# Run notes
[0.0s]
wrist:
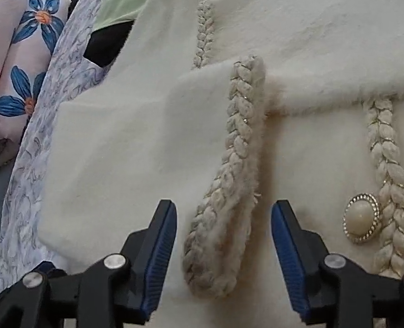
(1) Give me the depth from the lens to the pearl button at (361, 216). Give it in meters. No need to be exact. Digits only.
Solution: 0.11
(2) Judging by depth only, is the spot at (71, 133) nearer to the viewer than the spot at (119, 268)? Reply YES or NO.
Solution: NO
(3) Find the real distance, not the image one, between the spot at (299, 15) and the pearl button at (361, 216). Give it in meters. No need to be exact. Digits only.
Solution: 0.14
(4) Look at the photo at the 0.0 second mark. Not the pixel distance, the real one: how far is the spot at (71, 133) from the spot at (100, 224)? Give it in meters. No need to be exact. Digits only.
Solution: 0.15
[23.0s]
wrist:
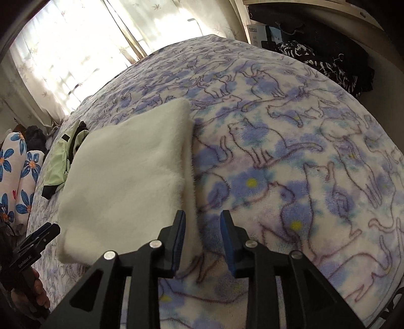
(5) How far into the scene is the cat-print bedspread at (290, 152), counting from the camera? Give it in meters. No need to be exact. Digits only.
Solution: 0.18
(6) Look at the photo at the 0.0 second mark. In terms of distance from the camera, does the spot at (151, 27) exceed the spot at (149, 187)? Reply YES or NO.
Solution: YES
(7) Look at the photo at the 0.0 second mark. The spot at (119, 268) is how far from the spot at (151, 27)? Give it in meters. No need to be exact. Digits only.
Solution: 0.31
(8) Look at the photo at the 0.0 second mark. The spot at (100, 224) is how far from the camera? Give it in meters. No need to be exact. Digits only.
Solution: 0.22
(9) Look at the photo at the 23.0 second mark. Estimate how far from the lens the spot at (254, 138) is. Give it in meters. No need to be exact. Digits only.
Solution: 0.22
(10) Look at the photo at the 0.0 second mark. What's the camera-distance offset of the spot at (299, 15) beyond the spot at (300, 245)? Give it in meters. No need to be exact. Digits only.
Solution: 0.08
